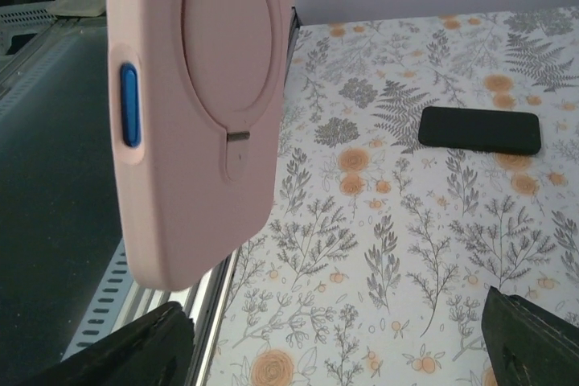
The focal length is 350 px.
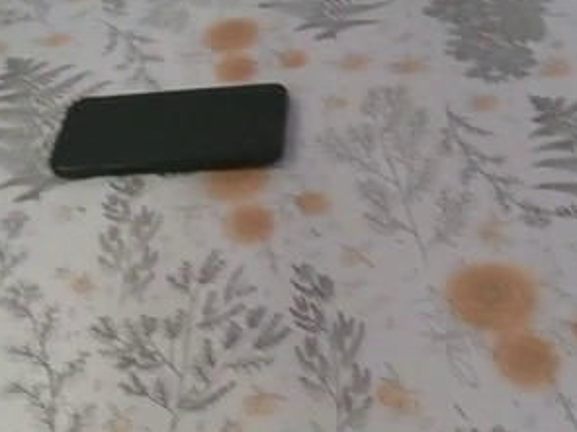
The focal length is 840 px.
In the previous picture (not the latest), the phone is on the right.
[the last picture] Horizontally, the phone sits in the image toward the left.
